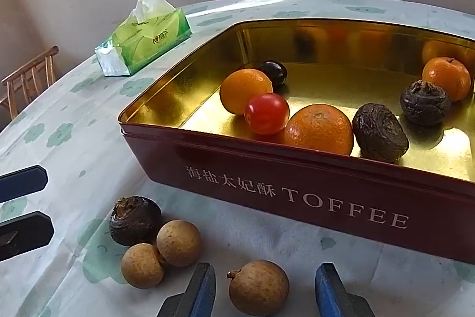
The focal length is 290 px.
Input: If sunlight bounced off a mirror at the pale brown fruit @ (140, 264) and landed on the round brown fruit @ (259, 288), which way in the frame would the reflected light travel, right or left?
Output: right
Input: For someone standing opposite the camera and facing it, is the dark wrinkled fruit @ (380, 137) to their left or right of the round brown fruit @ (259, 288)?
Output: left
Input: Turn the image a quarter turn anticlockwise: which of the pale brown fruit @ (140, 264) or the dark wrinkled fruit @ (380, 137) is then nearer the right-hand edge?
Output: the pale brown fruit
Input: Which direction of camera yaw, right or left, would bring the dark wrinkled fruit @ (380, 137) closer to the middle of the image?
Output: right
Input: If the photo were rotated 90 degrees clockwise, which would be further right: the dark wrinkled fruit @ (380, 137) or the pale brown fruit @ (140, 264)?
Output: the dark wrinkled fruit
